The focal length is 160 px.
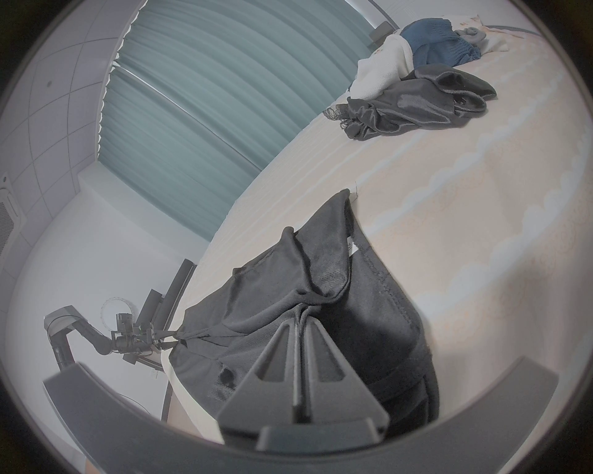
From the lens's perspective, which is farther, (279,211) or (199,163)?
(199,163)

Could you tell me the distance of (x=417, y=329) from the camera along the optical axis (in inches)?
2.57

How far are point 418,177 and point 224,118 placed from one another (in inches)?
69.23

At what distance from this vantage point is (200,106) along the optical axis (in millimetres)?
1132

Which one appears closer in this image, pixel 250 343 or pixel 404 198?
pixel 404 198

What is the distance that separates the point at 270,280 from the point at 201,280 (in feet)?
1.974

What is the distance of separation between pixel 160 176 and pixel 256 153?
54.29 inches

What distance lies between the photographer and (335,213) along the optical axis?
0.153 metres

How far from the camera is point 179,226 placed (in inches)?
86.68

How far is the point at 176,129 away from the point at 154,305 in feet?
7.043

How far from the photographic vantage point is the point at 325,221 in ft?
0.527

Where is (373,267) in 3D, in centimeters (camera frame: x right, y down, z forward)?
(5.7, 2.2, 11.0)

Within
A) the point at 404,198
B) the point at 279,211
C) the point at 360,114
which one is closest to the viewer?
the point at 404,198

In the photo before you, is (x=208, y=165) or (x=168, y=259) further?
(x=168, y=259)

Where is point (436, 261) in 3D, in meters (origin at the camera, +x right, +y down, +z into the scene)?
(0.083, 0.015, 0.076)

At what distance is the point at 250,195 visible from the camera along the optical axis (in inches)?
33.91

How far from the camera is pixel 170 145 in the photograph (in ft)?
4.491

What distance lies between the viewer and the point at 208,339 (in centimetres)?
22.5

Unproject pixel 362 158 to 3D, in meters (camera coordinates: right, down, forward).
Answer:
(0.094, -0.112, 0.205)

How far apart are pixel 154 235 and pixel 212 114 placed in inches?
72.31

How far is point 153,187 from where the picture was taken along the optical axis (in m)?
1.711

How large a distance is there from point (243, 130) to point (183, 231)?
5.969 ft

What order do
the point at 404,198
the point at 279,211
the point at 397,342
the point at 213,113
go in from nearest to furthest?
the point at 397,342, the point at 404,198, the point at 279,211, the point at 213,113
